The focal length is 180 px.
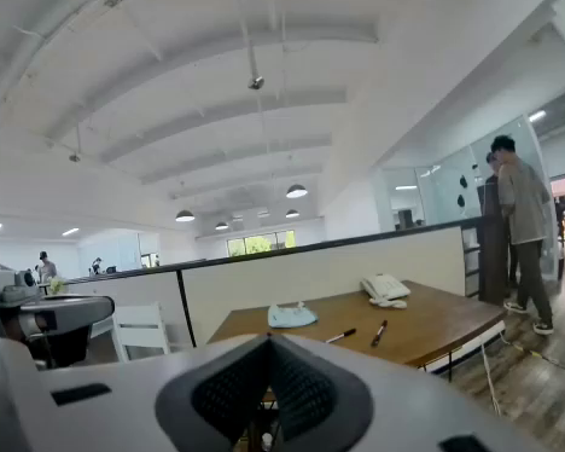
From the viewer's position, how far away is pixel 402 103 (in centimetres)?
191.2

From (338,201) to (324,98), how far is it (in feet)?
8.456

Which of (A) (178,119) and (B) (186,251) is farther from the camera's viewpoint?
(B) (186,251)

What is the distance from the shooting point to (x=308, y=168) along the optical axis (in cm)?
535.9

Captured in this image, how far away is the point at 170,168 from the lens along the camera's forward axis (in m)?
4.134

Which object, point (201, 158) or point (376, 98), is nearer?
point (376, 98)

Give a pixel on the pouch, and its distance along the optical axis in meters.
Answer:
(293,316), 0.640 meters

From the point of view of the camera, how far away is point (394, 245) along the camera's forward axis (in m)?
0.935

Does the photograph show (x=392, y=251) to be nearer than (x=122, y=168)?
Yes

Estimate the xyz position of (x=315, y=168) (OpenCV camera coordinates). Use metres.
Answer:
(1.012, -1.753, 5.426)

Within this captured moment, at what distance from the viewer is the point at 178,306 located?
879mm

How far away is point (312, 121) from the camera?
3.791m

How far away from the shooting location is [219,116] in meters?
3.138

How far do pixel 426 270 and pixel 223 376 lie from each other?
1.252 metres

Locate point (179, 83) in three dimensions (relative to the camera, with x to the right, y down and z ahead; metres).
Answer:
(-1.630, -2.349, 2.321)

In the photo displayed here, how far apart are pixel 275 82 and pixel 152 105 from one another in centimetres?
220.7

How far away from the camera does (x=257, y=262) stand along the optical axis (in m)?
0.918

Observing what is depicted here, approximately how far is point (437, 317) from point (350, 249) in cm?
53.4
